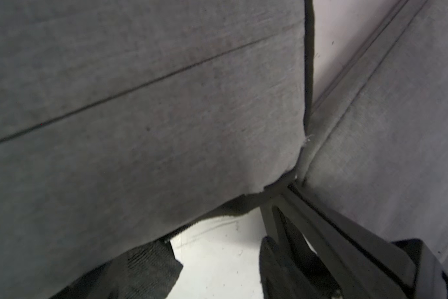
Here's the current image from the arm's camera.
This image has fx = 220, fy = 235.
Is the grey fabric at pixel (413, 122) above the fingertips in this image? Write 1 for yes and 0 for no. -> 1.
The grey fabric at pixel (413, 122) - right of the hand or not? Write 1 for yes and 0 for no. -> 1
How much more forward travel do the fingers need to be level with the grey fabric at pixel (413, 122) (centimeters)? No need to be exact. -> Around 8 cm to go.
